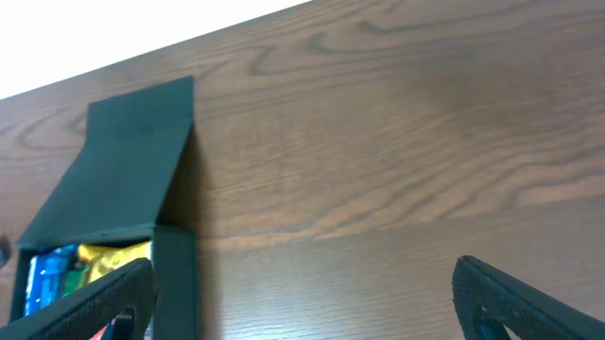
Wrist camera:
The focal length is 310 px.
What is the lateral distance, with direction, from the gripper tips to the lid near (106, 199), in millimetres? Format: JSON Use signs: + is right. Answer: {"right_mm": -246}
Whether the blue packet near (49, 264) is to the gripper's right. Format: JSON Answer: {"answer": false}
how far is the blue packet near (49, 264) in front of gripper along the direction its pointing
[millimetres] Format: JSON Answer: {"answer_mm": 211}
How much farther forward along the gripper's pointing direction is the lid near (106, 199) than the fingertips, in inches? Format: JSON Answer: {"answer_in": 10.2}
